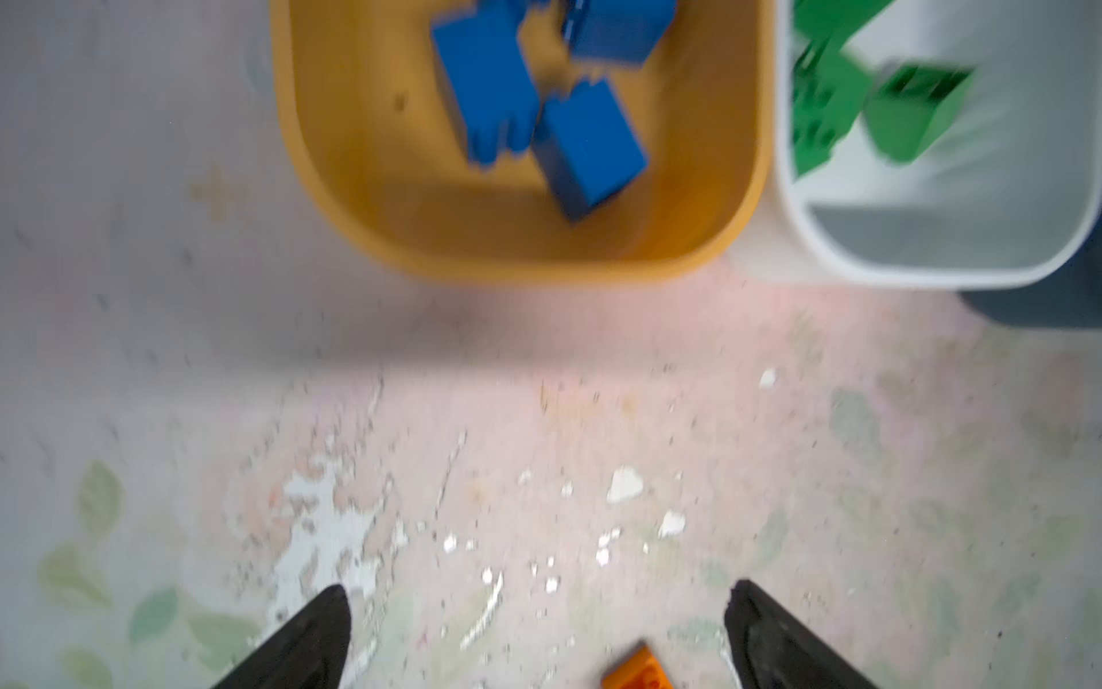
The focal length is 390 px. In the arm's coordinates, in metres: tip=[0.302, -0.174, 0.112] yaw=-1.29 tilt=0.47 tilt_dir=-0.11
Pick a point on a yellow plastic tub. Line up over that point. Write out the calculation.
Yellow plastic tub: pixel (449, 221)
Spot straight below the gripper: (493, 474)
Offset right in the image ≈ -0.021 m
Offset up in the image ≈ 0.115 m
Image right, in the arm's axes = (cos(yaw), sin(yaw)) = (cos(-1.29), sin(-1.29)) = (0.277, -0.961)
Image up, in the arm's axes = (-sin(yaw), cos(yaw)) = (0.961, 0.277)
Move = offset right * image right + offset up * image up = -0.021 * (0.277, -0.961) + 0.115 * (0.961, 0.277) = (0.105, 0.052) m
New position = tip + move = (0.302, -0.174) + (0.105, 0.052) = (0.407, -0.122) m
Length of the move = sqrt(0.105^2 + 0.052^2) = 0.117 m
Lined up already (within 0.02 m)? 0.117 >= 0.02, so no
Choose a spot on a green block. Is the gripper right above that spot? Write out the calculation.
Green block: pixel (912, 108)
Spot straight below the gripper: (493, 474)
Offset right in the image ≈ 0.209 m
Offset up in the image ≈ 0.174 m
Image right, in the arm's axes = (cos(yaw), sin(yaw)) = (cos(-1.29), sin(-1.29)) = (0.277, -0.961)
Image up, in the arm's axes = (-sin(yaw), cos(yaw)) = (0.961, 0.277)
Move = offset right * image right + offset up * image up = 0.209 * (0.277, -0.961) + 0.174 * (0.961, 0.277) = (0.225, -0.153) m
New position = tip + move = (0.302, -0.174) + (0.225, -0.153) = (0.527, -0.327) m
Length of the move = sqrt(0.225^2 + (-0.153)^2) = 0.272 m
Lined up (within 0.02 m)? 0.272 >= 0.02, so no
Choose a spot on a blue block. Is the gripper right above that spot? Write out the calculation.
Blue block: pixel (591, 156)
Spot straight below the gripper: (493, 474)
Offset right in the image ≈ 0.037 m
Offset up in the image ≈ 0.133 m
Image right, in the arm's axes = (cos(yaw), sin(yaw)) = (cos(-1.29), sin(-1.29)) = (0.277, -0.961)
Image up, in the arm's axes = (-sin(yaw), cos(yaw)) = (0.961, 0.277)
Move = offset right * image right + offset up * image up = 0.037 * (0.277, -0.961) + 0.133 * (0.961, 0.277) = (0.138, 0.001) m
New position = tip + move = (0.302, -0.174) + (0.138, 0.001) = (0.440, -0.173) m
Length of the move = sqrt(0.138^2 + 0.001^2) = 0.138 m
Lined up (within 0.02 m)? 0.138 >= 0.02, so no
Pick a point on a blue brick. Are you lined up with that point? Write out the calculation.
Blue brick: pixel (610, 30)
Spot straight below the gripper: (493, 474)
Offset right in the image ≈ 0.050 m
Offset up in the image ≈ 0.191 m
Image right, in the arm's axes = (cos(yaw), sin(yaw)) = (cos(-1.29), sin(-1.29)) = (0.277, -0.961)
Image up, in the arm's axes = (-sin(yaw), cos(yaw)) = (0.961, 0.277)
Move = offset right * image right + offset up * image up = 0.050 * (0.277, -0.961) + 0.191 * (0.961, 0.277) = (0.197, 0.005) m
New position = tip + move = (0.302, -0.174) + (0.197, 0.005) = (0.499, -0.169) m
Length of the move = sqrt(0.197^2 + 0.005^2) = 0.197 m
Lined up (within 0.02 m)? 0.197 >= 0.02, so no
